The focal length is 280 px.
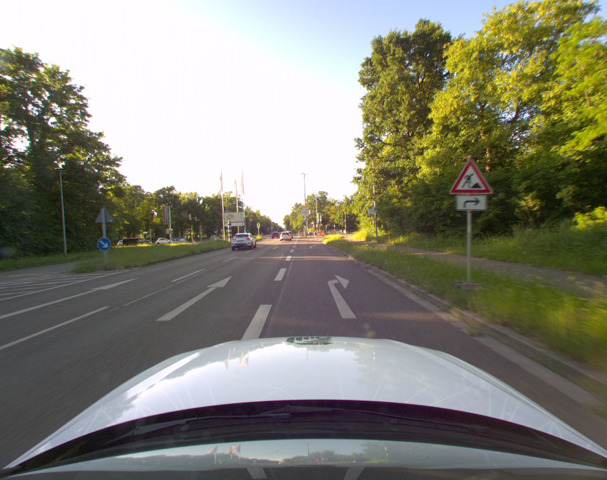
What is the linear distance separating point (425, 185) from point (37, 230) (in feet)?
112

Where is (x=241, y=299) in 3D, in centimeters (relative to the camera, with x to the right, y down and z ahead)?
(-146, 137, 656)

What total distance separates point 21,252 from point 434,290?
33037 millimetres

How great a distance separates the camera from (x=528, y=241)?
33.4 feet

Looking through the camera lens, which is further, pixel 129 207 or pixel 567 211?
pixel 129 207

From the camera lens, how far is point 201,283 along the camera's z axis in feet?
28.9

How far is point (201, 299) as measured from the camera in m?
6.60

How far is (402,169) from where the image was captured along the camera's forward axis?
2637 cm

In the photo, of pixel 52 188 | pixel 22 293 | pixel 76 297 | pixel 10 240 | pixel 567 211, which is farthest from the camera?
pixel 52 188

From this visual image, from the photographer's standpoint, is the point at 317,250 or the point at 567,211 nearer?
the point at 567,211

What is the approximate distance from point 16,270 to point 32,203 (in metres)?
9.85

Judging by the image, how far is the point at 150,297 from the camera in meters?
6.94

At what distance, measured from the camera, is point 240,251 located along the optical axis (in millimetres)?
23404

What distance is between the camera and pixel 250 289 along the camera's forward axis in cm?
763

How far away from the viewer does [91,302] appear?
657cm

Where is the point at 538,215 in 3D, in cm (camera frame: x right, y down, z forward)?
(1404, -144, 1636)

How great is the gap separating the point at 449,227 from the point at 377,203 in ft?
37.5

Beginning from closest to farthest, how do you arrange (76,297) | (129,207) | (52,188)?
1. (76,297)
2. (52,188)
3. (129,207)

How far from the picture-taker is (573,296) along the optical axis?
4403 mm

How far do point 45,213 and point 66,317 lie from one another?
108ft

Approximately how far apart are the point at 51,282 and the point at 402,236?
827 inches

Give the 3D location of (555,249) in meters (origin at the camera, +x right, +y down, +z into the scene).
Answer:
(7.99, 0.29, 8.70)
